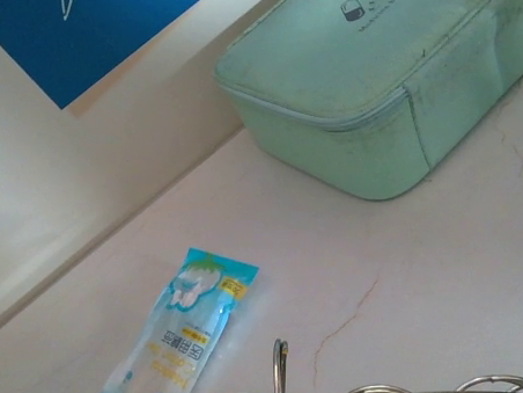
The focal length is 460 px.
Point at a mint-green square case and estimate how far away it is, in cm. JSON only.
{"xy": [360, 78], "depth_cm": 33.2}
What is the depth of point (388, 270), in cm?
33.4
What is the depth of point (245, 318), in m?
0.367
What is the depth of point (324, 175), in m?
0.400
